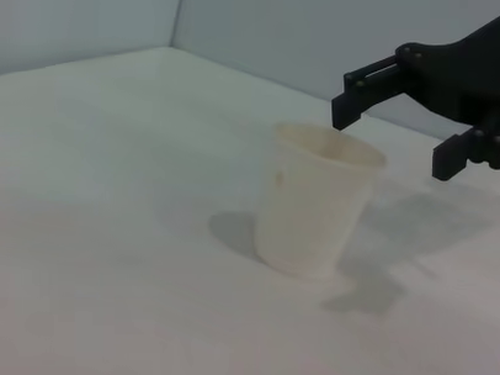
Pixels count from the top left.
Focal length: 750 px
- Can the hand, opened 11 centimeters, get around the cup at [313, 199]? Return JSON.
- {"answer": true}
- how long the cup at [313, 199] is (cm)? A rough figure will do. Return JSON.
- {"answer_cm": 10}
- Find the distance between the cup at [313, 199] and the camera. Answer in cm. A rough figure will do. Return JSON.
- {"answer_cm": 44}
